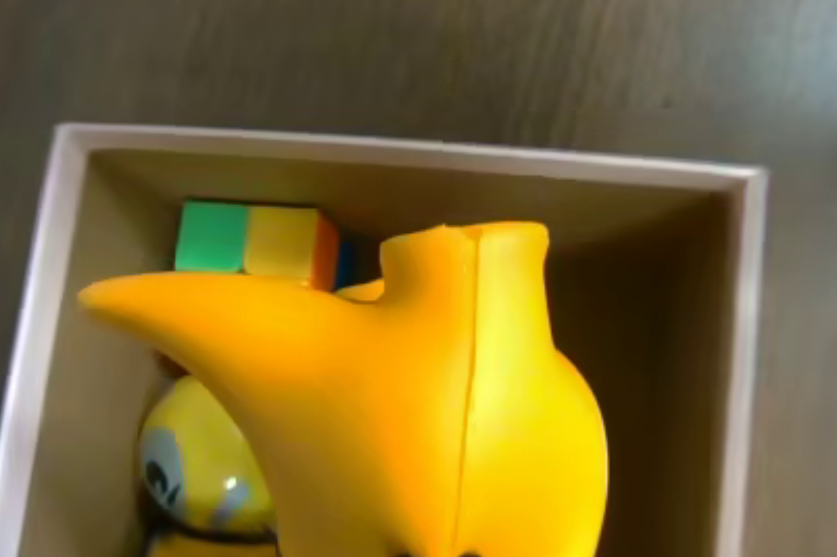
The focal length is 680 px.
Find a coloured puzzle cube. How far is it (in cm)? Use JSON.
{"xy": [255, 238], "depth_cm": 23.1}
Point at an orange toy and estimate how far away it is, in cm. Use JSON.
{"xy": [403, 393], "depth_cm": 9.7}
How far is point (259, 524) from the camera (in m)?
0.230
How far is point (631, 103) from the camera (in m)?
0.268
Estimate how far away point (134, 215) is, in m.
0.222
